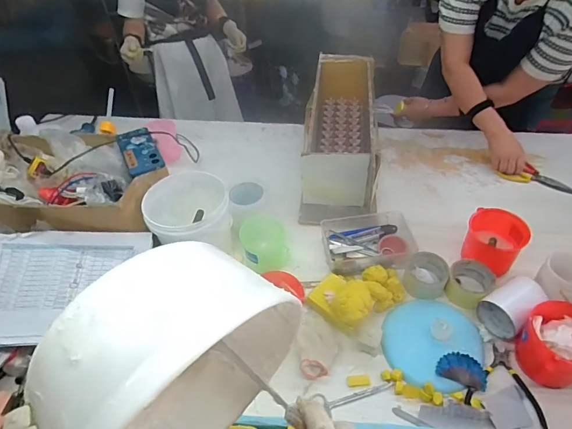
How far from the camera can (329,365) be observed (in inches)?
28.45

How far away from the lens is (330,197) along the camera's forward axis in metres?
1.015

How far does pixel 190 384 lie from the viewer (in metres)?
0.429

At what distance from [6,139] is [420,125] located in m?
1.168

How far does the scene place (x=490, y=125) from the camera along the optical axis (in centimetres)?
106.9

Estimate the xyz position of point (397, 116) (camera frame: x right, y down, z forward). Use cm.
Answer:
(38.8, -34.1, 135.3)

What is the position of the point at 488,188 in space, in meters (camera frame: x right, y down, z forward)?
(0.561, -0.071, 1.069)

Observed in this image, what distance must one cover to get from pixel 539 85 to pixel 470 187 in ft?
1.148

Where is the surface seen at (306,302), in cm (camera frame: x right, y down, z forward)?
(4.5, 18.4, 82.3)

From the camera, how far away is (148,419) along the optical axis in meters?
0.402

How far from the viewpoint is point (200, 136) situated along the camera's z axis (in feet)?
4.245

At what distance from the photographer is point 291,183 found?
1.084 meters

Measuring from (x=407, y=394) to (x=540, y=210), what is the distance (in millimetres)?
606

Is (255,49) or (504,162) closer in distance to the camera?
(504,162)

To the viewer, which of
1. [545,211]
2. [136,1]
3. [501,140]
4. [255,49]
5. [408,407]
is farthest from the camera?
[255,49]

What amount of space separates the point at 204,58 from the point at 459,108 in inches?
42.38

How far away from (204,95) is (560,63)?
1.321 meters

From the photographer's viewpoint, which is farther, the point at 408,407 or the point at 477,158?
the point at 477,158

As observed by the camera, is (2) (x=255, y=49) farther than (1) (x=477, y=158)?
Yes

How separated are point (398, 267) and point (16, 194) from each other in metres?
0.834

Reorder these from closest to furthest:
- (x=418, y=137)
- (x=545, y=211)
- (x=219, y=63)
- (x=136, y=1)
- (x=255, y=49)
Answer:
1. (x=545, y=211)
2. (x=418, y=137)
3. (x=136, y=1)
4. (x=219, y=63)
5. (x=255, y=49)

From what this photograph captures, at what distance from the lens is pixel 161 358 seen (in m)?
0.247

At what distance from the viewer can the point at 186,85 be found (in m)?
1.715
